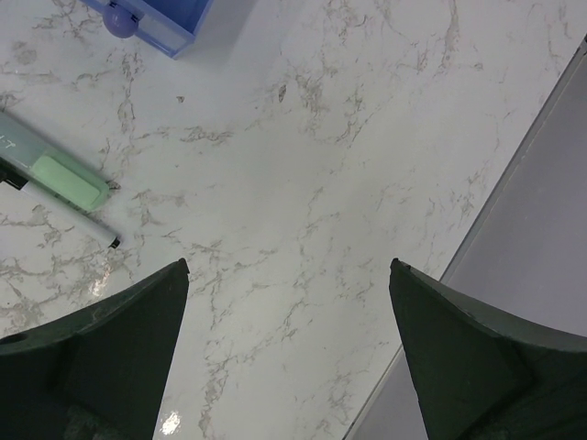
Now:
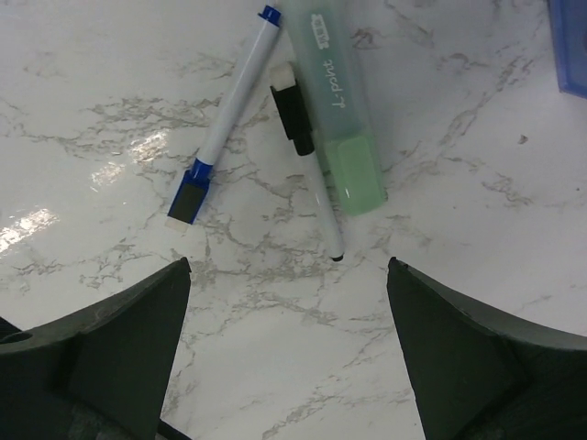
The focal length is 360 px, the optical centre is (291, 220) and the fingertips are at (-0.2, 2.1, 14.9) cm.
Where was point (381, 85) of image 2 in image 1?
[45, 119]
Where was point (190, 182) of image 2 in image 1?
out of view
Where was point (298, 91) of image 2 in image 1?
out of view
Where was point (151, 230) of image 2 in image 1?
out of view
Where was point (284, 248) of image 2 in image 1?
[75, 260]
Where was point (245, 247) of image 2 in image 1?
[44, 274]
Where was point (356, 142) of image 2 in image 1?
[42, 162]
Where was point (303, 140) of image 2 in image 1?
[12, 178]
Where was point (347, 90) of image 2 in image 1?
[7, 134]
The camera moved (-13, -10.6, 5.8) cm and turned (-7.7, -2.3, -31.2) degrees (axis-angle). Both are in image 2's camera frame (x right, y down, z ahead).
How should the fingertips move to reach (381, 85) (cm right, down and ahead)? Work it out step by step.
Match in image 1: (45, 119)
Lens distortion: small
With the camera's turn undone = (45, 119) rotated by (7.7, 2.3, 31.2) degrees = (153, -48)
Parallax in x = 153 - 381 = -228 px
Pixels from centre = 153 - 291 = -138 px
Depth = (focal length * move right - pixels from centre * move ahead) / parallax = (360 * (-13) - (-138) * 5.8) / (-228) = (-4680 - (-800.4)) / (-228) = -3879.6 / (-228) = 17.0 cm
Right of the camera = (x - centre x) * depth / focal length = (381 - 291) * 17.0 / 360 = 4.2 cm
Down from the camera = (y - centre y) * depth / focal length = (85 - 220) * 17.0 / 360 = -6.4 cm
From the fingertips = (right, down, depth) - fingertips = (4.2, -6.4, 17.0) - (-0.2, 2.1, 14.9) = (4.4, -8.5, 2.1) cm
Between the fingers? no
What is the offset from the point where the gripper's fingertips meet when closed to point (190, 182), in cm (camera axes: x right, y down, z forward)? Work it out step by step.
Match in image 1: out of view, so can't triangulate
Depth ≈ 17.0 cm
Right of the camera = (x - centre x) * depth / focal length = (190 - 291) * 17.0 / 360 = -4.8 cm
Down from the camera = (y - centre y) * depth / focal length = (182 - 220) * 17.0 / 360 = -1.8 cm
From the fingertips = (right, down, depth) - fingertips = (-4.8, -1.8, 17.0) - (-0.2, 2.1, 14.9) = (-4.6, -3.9, 2.1) cm
Between the fingers? no
